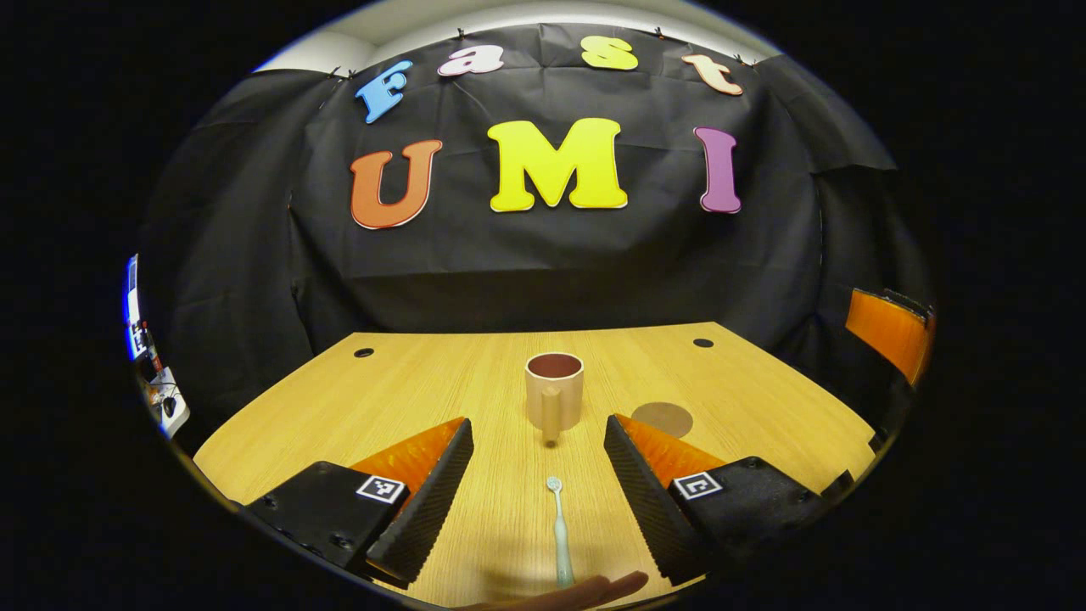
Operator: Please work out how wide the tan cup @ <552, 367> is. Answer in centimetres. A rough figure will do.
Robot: roughly 7 centimetres
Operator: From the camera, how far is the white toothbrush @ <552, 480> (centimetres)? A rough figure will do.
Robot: roughly 23 centimetres
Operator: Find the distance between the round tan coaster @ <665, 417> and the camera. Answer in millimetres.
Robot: roughly 322 millimetres
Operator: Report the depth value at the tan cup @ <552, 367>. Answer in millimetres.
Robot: roughly 348 millimetres
